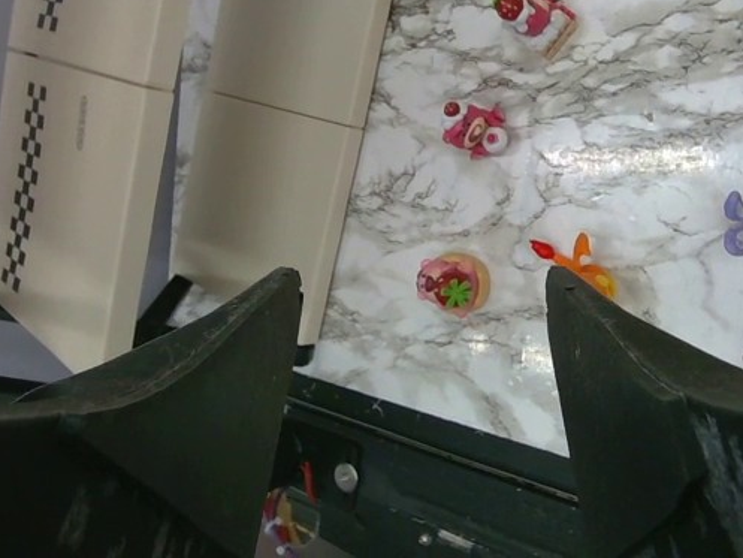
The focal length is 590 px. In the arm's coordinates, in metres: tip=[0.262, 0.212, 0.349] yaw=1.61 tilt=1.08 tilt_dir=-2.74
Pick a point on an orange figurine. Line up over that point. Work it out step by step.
Orange figurine: at (598, 273)
Where the gripper would land: (690, 263)
Gap right in the image ≈ -0.059 m
Gap up in the image ≈ -0.007 m
Image right, in the arm's axes = (cos(yaw), sin(yaw)) = (cos(1.61), sin(1.61)) = (-0.039, 0.999)
Image up, in the arm's axes = (-sin(yaw), cos(yaw)) = (-0.999, -0.039)
Move = gap right × image right + gap up × image up = -0.059 × (-0.039, 0.999) + (-0.007) × (-0.999, -0.039) = (0.009, -0.059) m
Goal = tip + move = (0.262, 0.212) + (0.009, -0.059) = (0.271, 0.153) m
Distance to move = √(0.009² + (-0.059)²) = 0.060 m
Already lined up (within 0.02 m)? 0.060 ≥ 0.02, so no
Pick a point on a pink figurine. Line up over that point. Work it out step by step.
Pink figurine: at (473, 127)
Where the gripper would land: (690, 263)
Gap right in the image ≈ -0.151 m
Gap up in the image ≈ 0.111 m
Image right, in the arm's axes = (cos(yaw), sin(yaw)) = (cos(1.61), sin(1.61)) = (-0.039, 0.999)
Image up, in the arm's axes = (-sin(yaw), cos(yaw)) = (-0.999, -0.039)
Move = gap right × image right + gap up × image up = -0.151 × (-0.039, 0.999) + 0.111 × (-0.999, -0.039) = (-0.105, -0.155) m
Goal = tip + move = (0.262, 0.212) + (-0.105, -0.155) = (0.157, 0.057) m
Distance to move = √((-0.105)² + (-0.155)²) = 0.187 m
Already lined up (within 0.02 m)? 0.187 ≥ 0.02, so no
